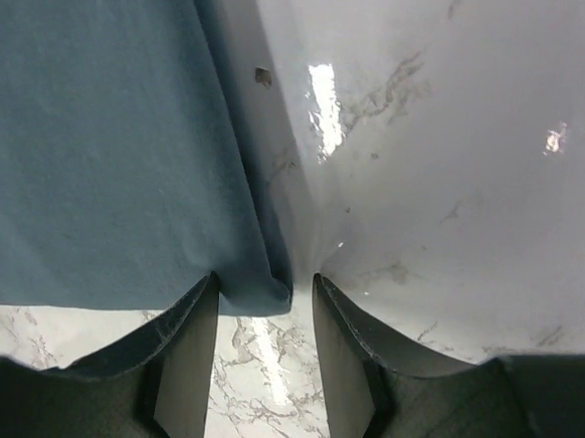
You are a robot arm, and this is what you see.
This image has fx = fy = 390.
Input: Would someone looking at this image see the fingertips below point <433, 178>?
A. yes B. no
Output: A
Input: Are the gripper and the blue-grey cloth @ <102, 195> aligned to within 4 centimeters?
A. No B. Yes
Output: A
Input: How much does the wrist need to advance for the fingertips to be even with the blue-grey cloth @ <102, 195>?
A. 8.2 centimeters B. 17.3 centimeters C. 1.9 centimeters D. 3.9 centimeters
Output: D
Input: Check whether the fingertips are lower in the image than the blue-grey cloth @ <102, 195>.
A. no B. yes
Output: B
